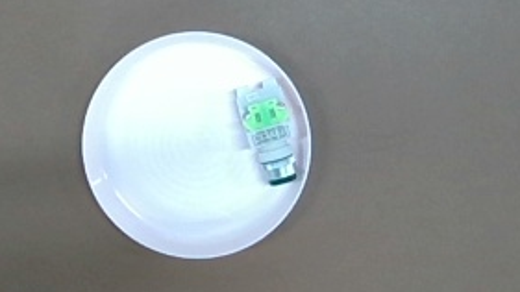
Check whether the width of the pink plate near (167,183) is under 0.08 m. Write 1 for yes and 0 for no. 0
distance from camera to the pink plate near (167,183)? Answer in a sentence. I'd say 0.591 m.
